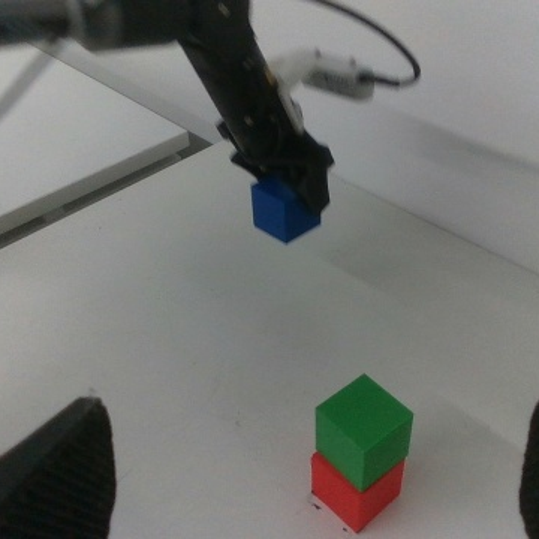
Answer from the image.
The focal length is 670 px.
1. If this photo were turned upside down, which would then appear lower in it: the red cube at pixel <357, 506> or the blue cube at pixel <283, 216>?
The blue cube.
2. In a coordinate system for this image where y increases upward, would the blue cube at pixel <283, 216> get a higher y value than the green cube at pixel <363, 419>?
Yes.
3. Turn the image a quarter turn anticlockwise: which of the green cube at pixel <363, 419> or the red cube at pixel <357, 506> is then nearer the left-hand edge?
The green cube.
